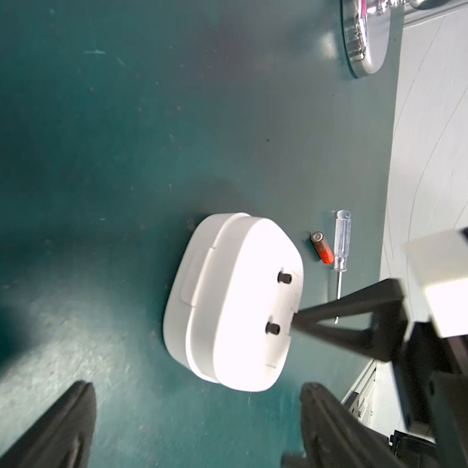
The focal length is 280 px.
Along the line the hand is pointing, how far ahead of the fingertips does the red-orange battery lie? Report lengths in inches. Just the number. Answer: 8.0
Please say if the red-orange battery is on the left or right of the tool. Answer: right
